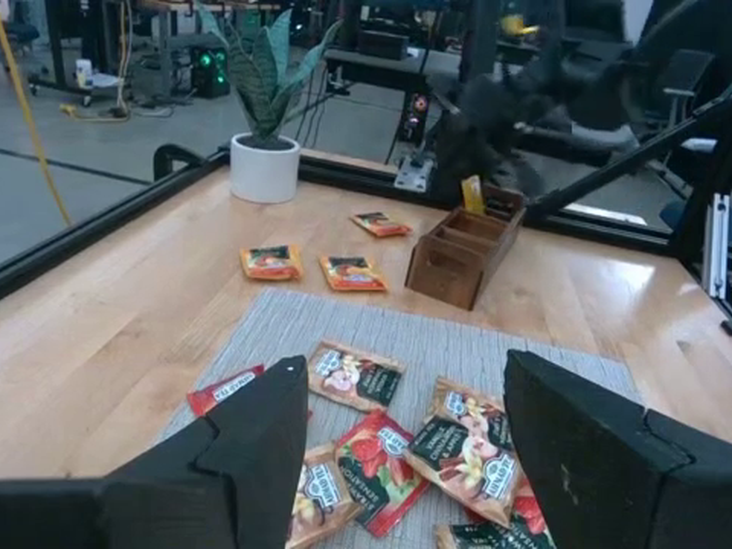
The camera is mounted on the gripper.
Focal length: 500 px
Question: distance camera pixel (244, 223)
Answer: 24.1 inches from the camera.

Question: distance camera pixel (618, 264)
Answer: 26.7 inches from the camera.

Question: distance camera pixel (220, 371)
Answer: 14.9 inches from the camera.

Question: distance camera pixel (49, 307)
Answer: 16.3 inches from the camera.

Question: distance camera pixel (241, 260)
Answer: 20.7 inches from the camera.

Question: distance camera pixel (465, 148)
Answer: 21.9 inches from the camera.

